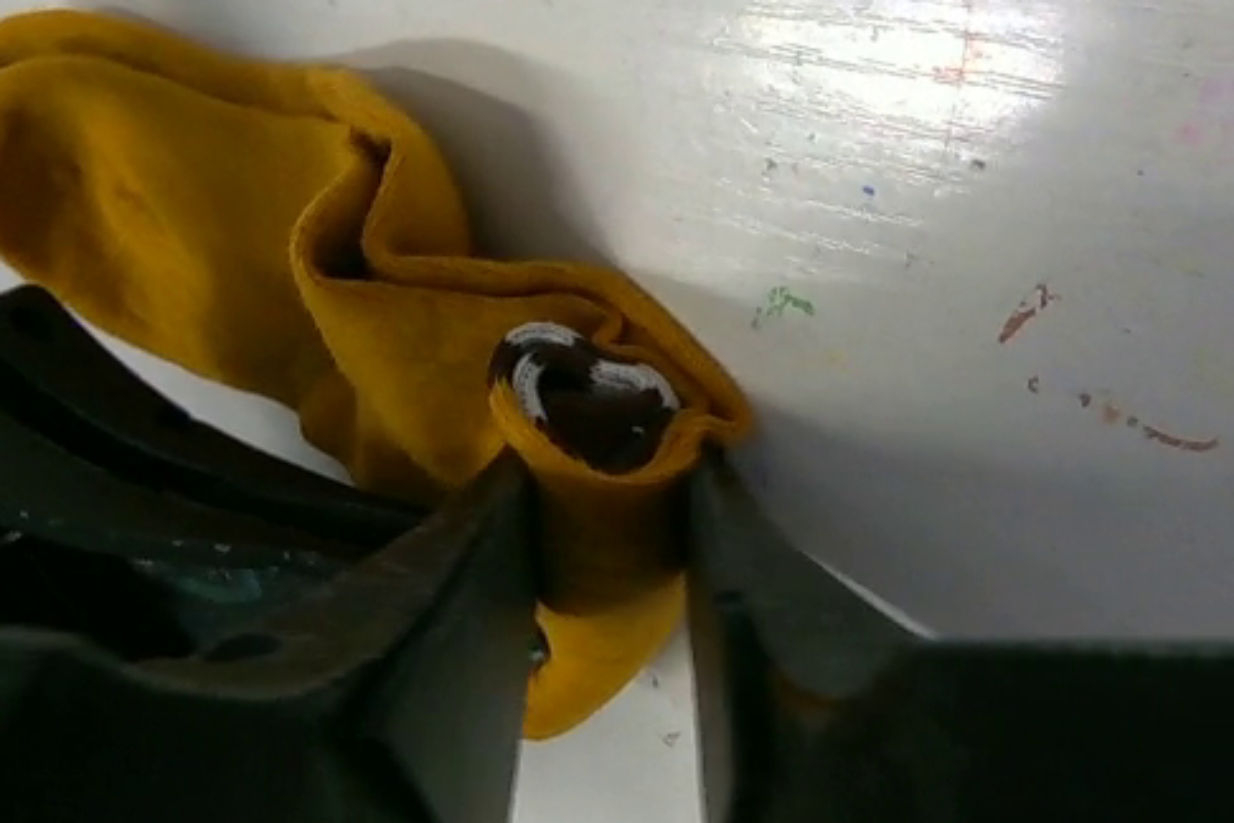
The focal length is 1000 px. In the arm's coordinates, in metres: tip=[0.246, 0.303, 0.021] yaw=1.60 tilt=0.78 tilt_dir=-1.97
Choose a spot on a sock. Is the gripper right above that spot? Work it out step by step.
Sock: at (250, 219)
Spot straight below the gripper: (658, 435)
Offset right in the image ≈ -0.086 m
Offset up in the image ≈ 0.017 m
Image right, in the arm's axes = (cos(yaw), sin(yaw)) = (cos(1.60), sin(1.60)) = (-0.029, 1.000)
Image up, in the arm's axes = (-sin(yaw), cos(yaw)) = (-1.000, -0.029)
Move = offset right × image right + offset up × image up = -0.086 × (-0.029, 1.000) + 0.017 × (-1.000, -0.029) = (-0.015, -0.086) m
Goal = tip + move = (0.246, 0.303) + (-0.015, -0.086) = (0.231, 0.217) m
Distance to move = √((-0.015)² + (-0.086)²) = 0.087 m
Lined up (within 0.02 m)? 0.087 ≥ 0.02, so no
